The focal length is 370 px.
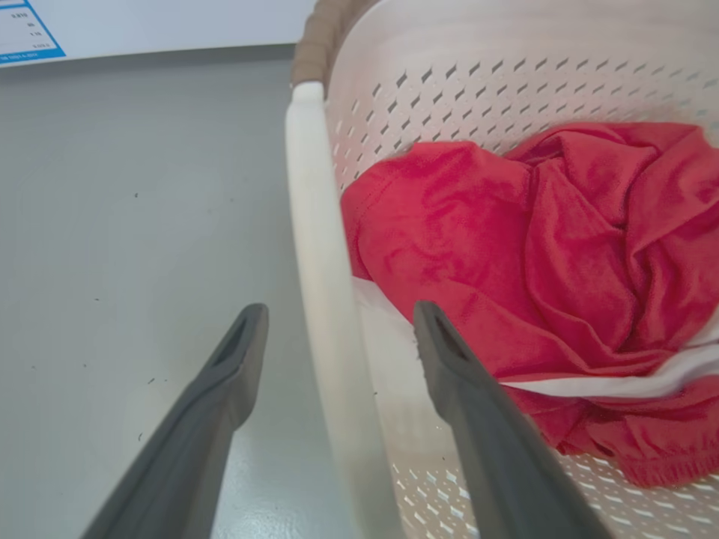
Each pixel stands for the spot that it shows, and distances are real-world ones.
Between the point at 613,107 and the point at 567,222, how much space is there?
0.265 ft

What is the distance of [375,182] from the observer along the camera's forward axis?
0.713 ft

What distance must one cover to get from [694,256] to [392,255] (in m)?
0.156

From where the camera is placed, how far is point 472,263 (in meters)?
0.222

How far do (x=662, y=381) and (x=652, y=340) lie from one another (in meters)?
0.025

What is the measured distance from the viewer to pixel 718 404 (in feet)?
0.547

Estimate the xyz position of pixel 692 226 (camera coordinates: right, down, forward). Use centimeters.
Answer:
(17.6, -2.3, 19.5)

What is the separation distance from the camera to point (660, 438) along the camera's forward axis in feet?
0.560

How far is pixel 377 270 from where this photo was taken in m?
0.217

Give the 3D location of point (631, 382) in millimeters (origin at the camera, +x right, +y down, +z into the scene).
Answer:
(136, 56, 182)

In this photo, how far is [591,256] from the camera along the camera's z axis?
211 mm

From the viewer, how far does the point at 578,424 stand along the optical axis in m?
0.198

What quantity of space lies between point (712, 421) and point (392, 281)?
0.167m

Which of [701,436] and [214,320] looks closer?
[701,436]

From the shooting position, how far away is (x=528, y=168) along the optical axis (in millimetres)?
233

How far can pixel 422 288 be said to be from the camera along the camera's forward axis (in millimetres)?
215

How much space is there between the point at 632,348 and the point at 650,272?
43 millimetres

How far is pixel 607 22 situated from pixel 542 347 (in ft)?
0.550

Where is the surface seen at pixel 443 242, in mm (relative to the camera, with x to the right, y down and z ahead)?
(50, -16, 222)
